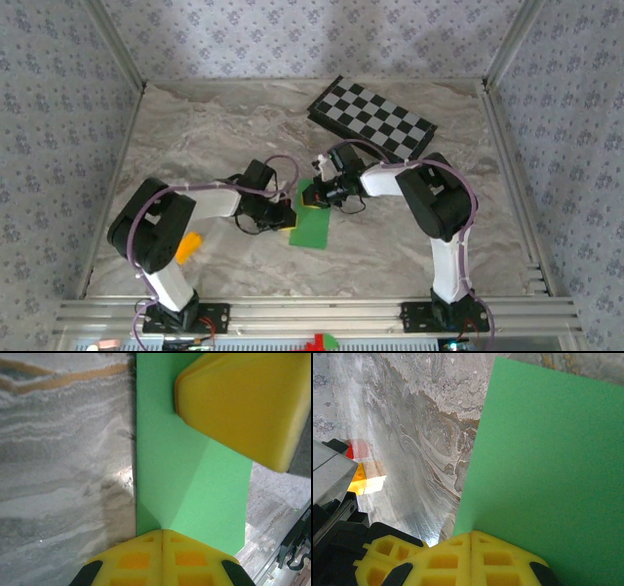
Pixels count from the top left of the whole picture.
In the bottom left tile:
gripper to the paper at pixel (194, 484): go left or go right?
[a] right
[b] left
[a] right
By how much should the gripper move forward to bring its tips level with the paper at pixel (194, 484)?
0.018 m
